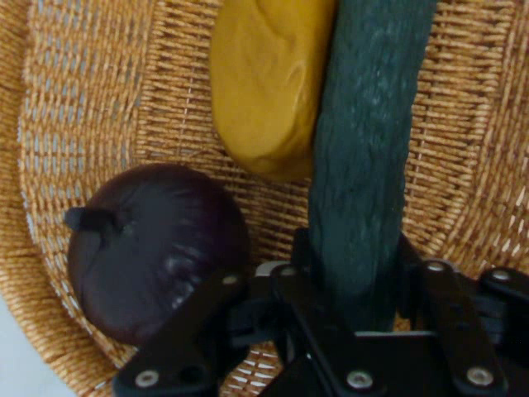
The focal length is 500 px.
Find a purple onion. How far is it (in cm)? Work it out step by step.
Position in the image: (153, 248)
Opposite edges: (78, 298), (221, 186)
Apparent size = √((221 − 78)² + (298 − 186)²) = 182 px
Real size ≈ 7.6 cm
Depth = focal length × real size ÷ apparent size = 500 × 7.6 ÷ 182 = 20.9 cm
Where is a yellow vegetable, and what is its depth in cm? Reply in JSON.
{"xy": [265, 82], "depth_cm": 19.9}
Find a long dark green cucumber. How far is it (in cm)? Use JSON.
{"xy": [364, 140], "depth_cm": 15.6}
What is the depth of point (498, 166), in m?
0.218
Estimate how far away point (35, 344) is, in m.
0.214
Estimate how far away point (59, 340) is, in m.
0.219
